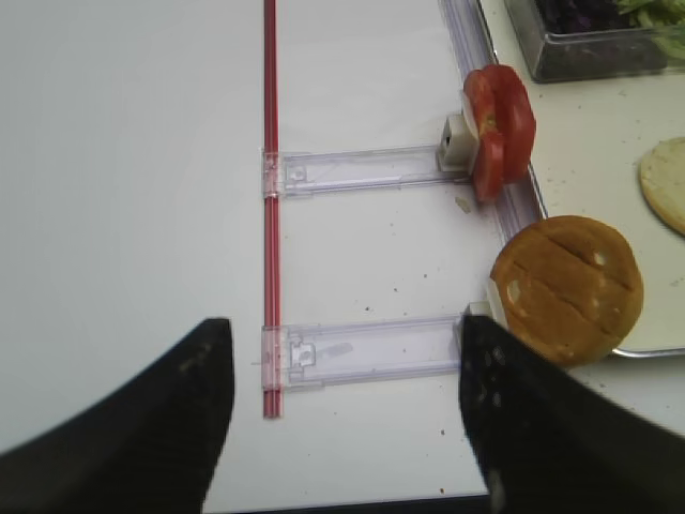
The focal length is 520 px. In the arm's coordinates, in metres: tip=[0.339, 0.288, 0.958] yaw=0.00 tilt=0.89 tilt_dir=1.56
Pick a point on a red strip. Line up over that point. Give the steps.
Red strip: at (272, 227)
Going straight down, the gripper lands at: (340, 458)
Gap right in the picture ≈ -0.047 m
Gap up in the picture ≈ 0.151 m
Picture right, in the arm's axes = (cos(yaw), sin(yaw)) = (cos(0.00), sin(0.00)) = (1.000, 0.000)
Picture up, in the arm's axes = (-sin(yaw), cos(yaw)) = (0.000, 1.000)
Move = gap right × picture right + gap up × picture up = -0.047 × (1.000, 0.000) + 0.151 × (0.000, 1.000) = (-0.047, 0.151) m
Target = tip + move = (0.339, 0.288) + (-0.047, 0.151) = (0.292, 0.439) m
Distance to move = √((-0.047)² + 0.151²) = 0.158 m
Already lined up (within 0.02 m)? 0.158 ≥ 0.02, so no
